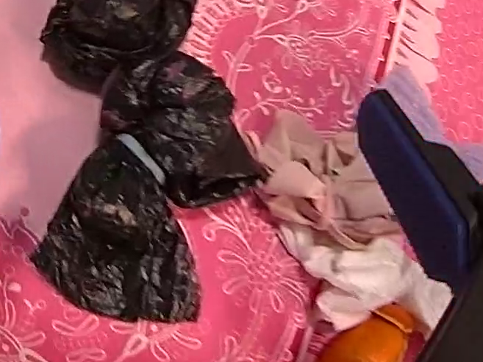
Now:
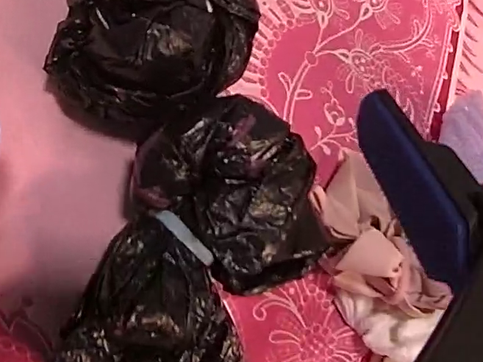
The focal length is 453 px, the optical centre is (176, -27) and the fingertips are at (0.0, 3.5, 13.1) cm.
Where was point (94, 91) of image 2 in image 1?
[74, 49]
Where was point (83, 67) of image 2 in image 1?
[66, 34]
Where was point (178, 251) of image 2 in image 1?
[134, 162]
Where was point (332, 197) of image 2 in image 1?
[269, 145]
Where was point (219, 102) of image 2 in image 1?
[161, 53]
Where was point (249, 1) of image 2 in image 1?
out of view
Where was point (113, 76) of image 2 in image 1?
[85, 36]
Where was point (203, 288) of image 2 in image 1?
[154, 192]
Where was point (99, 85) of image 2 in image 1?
[77, 45]
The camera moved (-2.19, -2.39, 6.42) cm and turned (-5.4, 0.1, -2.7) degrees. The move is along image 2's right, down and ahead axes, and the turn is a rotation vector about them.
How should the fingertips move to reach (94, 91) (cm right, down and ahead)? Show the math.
Match in image 1: (74, 49)
Lens distortion: small
With the camera's turn undone = (74, 49) rotated by (5.4, -0.1, 2.7) degrees = (72, 1)
Parallax in y = 1 − 91 = -90 px
Pixels from centre = 1 − (-27) = 28 px
Depth = (focal length × move down − pixels from centre × move ahead) ÷ parallax = (453 × (-2.39) − 28 × 6.42) ÷ (-90) = (-1082.67 − 179.76) ÷ (-90) = -1262.43 ÷ (-90) = 14.0 cm
Right of the camera ≈ -2.6 cm
Down from the camera ≈ 3.8 cm
Offset = (right, down, depth) − fingertips = (-2.6, 3.8, 14.0) − (0.0, 3.5, 13.1) = (-2.6, 0.3, 0.9) cm
Between the fingers? maybe
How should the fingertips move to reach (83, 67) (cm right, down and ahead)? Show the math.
Match in image 1: (66, 34)
Lens distortion: small
With the camera's turn undone = (66, 34) rotated by (5.4, -0.1, 2.7) degrees = (64, -14)
Parallax in y = -14 − 67 = -81 px
Pixels from centre = -14 − (-27) = 13 px
Depth = (focal length × move down − pixels from centre × move ahead) ÷ parallax = (453 × (-2.39) − 13 × 6.42) ÷ (-81) = (-1082.67 − 83.46) ÷ (-81) = -1166.13 ÷ (-81) = 14.4 cm
Right of the camera = (x − centre x) × depth ÷ focal length = (83 − 176) × 14.4 ÷ 453 = -3.0 cm
Down from the camera = (y − centre y) × depth ÷ focal length = (67 − (-27)) × 14.4 ÷ 453 = 3.0 cm
Offset = (right, down, depth) − fingertips = (-3.0, 3.0, 14.4) − (0.0, 3.5, 13.1) = (-3.0, -0.5, 1.3) cm
Between the fingers? maybe
